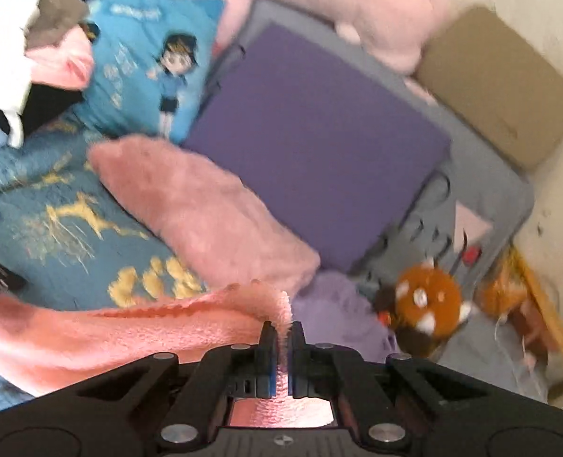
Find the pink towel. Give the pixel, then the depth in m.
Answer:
(104, 335), 0.153 m

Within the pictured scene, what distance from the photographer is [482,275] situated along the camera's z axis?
68.1 cm

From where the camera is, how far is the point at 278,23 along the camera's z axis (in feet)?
2.436

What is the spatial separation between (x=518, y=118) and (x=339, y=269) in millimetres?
547

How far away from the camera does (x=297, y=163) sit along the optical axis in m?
0.751

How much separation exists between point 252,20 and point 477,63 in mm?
556

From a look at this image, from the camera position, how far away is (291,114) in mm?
744

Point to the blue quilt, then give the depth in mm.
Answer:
(48, 222), 476 mm

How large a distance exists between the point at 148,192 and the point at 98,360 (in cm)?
46.0

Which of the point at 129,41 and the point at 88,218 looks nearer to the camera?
the point at 88,218

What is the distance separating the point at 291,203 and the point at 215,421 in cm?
70.8

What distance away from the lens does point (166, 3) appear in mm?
688

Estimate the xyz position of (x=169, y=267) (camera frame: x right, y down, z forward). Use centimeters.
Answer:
(-18.0, 6.1, 54.0)

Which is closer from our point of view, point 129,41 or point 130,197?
point 130,197

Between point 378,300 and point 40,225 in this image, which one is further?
point 378,300

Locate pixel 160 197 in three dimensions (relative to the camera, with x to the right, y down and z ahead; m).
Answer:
(-0.204, -0.054, 0.567)

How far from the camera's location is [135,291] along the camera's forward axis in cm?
47.3

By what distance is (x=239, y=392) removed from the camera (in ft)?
0.291

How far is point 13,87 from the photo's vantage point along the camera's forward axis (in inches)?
19.72

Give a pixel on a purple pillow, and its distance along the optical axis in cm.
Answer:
(312, 142), 73.7 cm
